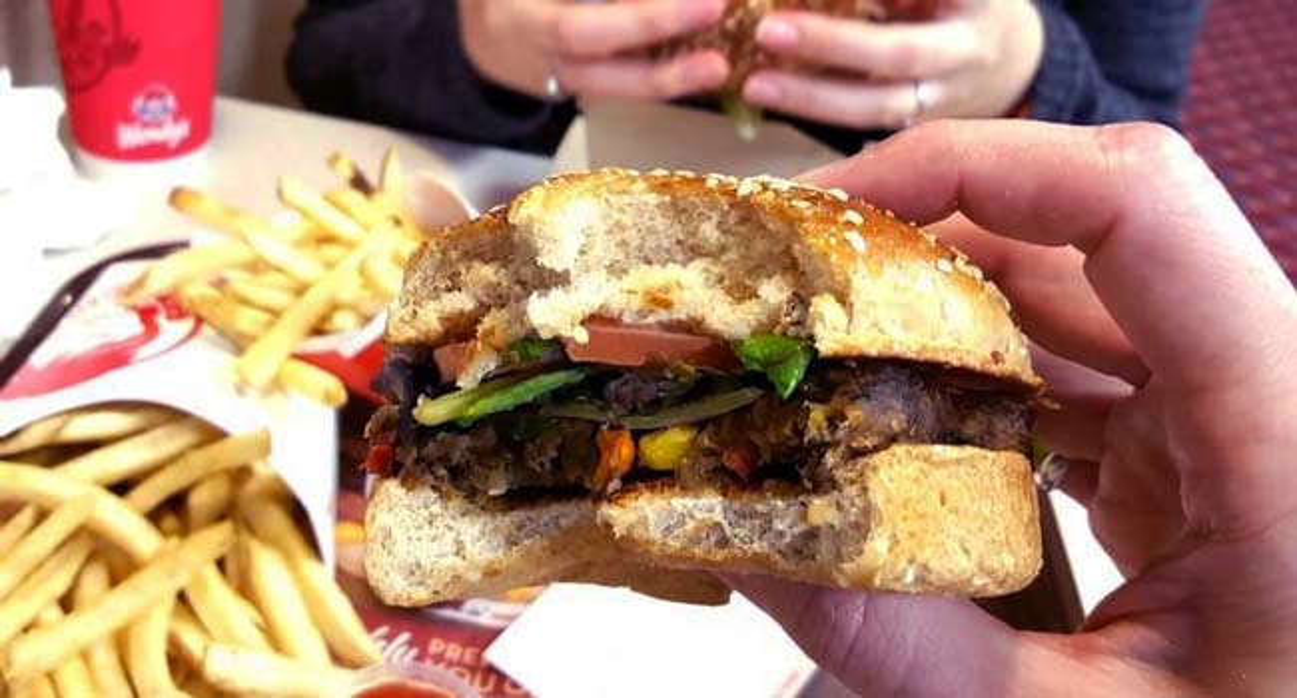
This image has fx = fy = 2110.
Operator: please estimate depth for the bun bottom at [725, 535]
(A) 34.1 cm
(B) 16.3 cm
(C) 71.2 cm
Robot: (A)
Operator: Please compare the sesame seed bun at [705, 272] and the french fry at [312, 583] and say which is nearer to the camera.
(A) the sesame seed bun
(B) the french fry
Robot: (A)
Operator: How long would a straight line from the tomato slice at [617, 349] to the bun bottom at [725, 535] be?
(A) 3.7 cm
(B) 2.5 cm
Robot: (A)
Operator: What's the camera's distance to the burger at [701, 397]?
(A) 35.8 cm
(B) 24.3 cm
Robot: (A)
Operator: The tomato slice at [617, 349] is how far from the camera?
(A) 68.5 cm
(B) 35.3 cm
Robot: (B)
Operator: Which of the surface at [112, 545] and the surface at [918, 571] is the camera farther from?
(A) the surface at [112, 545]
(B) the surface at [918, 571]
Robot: (A)
